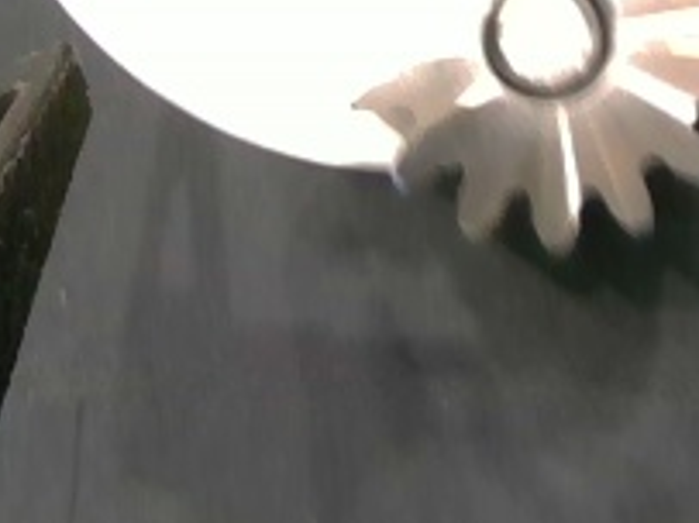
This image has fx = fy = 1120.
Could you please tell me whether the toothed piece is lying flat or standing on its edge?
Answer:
Lying flat
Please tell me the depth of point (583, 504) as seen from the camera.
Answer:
Looks like 17.9 centimeters.
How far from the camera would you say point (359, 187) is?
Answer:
Roughly 17.5 centimeters from the viewpoint.
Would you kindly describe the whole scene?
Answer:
A dark grey surface fills most of the view, with a very bright, pale round object partly visible at the top. Beside it at the upper right is a light-coloured toothed piece with a ring at its centre, casting a dark shadow. A dark, rough-looking object pokes in at the left edge.
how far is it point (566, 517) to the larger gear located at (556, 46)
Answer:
Best guess: 7.7 centimeters.
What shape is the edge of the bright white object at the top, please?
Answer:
Its visible edge is a smooth, rounded curve, like part of a circle.
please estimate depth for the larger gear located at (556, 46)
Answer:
Its depth is about 14.6 centimeters.
